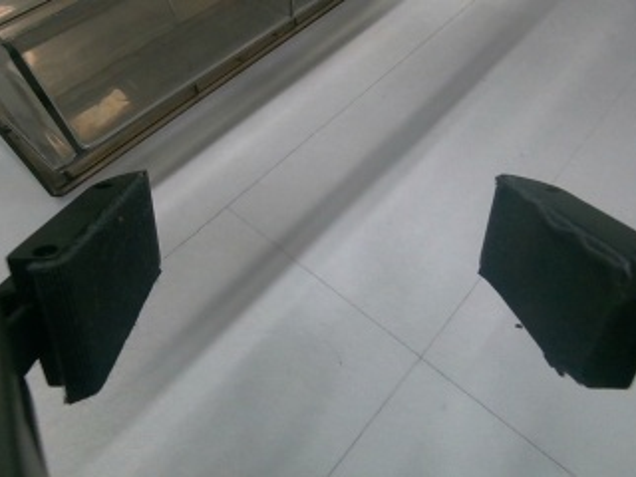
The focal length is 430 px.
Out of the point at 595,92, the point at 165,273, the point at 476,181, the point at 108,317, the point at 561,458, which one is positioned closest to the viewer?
the point at 108,317

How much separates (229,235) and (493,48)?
0.167m

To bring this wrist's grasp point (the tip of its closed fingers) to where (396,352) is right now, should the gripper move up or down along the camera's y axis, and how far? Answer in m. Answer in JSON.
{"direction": "down", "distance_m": 0.041}

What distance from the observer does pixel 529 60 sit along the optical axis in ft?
0.715

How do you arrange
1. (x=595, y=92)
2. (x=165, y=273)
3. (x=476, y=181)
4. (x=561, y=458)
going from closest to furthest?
(x=561, y=458), (x=165, y=273), (x=476, y=181), (x=595, y=92)

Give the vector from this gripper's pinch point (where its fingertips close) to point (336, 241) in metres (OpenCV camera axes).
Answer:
(0.009, 0.006, 0.054)

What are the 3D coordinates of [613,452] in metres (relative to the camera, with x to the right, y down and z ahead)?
(0.081, 0.059, 0.123)

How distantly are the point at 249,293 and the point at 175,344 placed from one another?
3.0 centimetres

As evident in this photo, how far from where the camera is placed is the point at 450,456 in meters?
0.122

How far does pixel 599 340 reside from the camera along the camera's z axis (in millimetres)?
64

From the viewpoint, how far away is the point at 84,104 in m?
0.163

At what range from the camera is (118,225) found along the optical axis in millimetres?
81

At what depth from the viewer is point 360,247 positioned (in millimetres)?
160

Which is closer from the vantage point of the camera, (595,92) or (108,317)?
(108,317)

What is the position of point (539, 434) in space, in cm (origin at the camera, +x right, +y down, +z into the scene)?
(6.3, 5.6, 12.6)

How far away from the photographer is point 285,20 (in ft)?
0.730

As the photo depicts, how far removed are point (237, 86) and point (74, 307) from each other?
16.7 centimetres

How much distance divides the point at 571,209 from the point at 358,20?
0.672 ft

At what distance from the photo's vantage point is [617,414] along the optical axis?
12.8cm

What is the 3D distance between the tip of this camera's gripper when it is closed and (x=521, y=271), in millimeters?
49

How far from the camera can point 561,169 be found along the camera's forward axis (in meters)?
0.179

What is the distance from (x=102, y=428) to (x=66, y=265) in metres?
0.082

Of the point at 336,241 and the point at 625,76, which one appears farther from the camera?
the point at 625,76

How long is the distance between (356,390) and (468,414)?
0.107ft

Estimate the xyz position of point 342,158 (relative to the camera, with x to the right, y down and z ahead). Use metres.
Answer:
(0.010, -0.034, 0.185)

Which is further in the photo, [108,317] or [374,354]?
[374,354]

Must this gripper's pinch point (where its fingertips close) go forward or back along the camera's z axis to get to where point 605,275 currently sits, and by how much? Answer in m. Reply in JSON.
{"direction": "back", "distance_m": 0.046}
